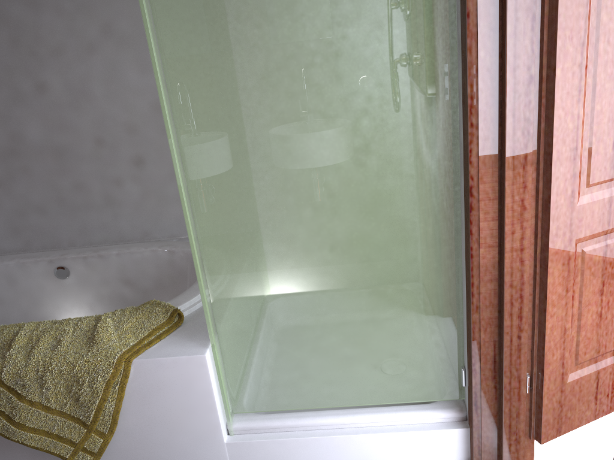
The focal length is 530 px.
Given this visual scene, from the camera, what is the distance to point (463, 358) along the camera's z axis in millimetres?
1589

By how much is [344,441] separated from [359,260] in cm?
59

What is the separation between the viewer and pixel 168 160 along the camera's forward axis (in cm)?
244

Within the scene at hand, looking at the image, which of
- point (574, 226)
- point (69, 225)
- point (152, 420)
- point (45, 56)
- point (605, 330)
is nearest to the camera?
point (574, 226)

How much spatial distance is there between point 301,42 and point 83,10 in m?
1.40

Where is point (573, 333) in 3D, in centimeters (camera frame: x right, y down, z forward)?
(72, 28, 143)

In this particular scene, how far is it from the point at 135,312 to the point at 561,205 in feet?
4.26

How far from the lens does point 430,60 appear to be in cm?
130

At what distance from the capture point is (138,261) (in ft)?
7.90

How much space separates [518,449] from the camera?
153 centimetres

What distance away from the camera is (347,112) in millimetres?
1356

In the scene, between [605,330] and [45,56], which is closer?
[605,330]

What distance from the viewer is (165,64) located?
1338mm

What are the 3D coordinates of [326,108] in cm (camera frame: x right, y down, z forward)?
(5, -31, 136)

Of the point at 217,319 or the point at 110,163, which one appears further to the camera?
the point at 110,163

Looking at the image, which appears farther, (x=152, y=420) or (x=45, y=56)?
(x=45, y=56)

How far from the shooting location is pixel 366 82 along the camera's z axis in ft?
4.35

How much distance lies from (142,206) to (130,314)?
911 mm

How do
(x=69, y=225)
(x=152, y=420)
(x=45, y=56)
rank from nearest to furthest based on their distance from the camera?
(x=152, y=420) < (x=45, y=56) < (x=69, y=225)

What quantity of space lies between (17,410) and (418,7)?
63.1 inches

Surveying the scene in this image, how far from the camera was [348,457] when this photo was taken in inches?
65.6

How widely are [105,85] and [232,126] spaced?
4.06 feet

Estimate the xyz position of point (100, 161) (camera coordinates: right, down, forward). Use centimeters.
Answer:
(-96, -32, 246)
